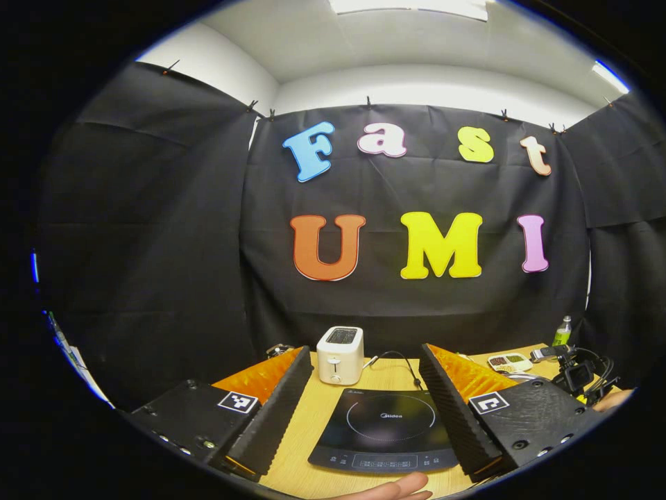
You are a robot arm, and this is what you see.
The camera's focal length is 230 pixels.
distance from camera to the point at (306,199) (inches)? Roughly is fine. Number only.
39
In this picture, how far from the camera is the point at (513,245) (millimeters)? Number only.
787
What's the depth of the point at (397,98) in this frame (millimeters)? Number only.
968
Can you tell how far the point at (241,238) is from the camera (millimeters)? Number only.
1017
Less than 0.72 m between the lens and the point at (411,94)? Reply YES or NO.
NO.
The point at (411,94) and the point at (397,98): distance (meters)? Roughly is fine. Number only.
0.11
